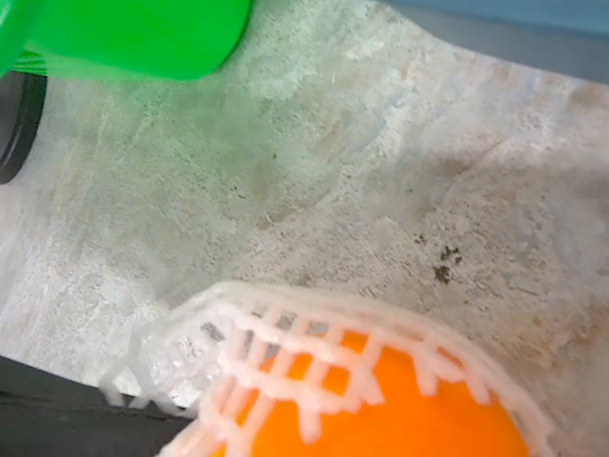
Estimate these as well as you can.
[request] Tell me which of the spot at (523, 186) and the spot at (348, 95) sits nearer to the lens.
[reply] Going with the spot at (523, 186).
[request] Can you tell how far the spot at (316, 57) is from the camera in mm?
[reply] Roughly 215 millimeters from the viewpoint.
[request] How far does the spot at (364, 283) lie from the point of view of this shot in mm?
[reply] It's roughly 181 millimeters from the lens.
[request] I need to know: is the spot at (578, 256) nearer the camera than the spot at (444, 218) is?
[reply] Yes.
[request] Checking: how far is the spot at (113, 118) from my camera right now in mm?
[reply] Around 346 millimeters.
